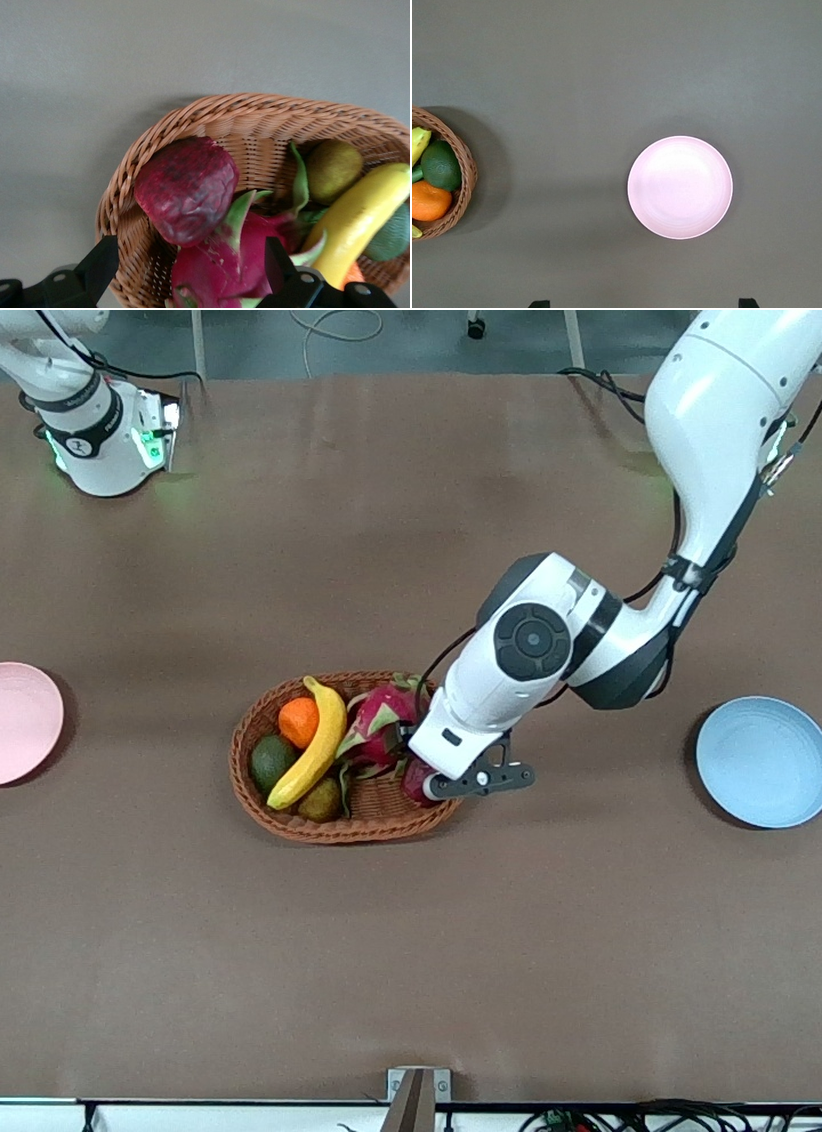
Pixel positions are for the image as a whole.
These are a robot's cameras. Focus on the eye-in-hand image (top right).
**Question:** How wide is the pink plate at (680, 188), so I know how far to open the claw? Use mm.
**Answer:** 197 millimetres.

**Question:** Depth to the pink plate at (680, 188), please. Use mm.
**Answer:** 611 millimetres.

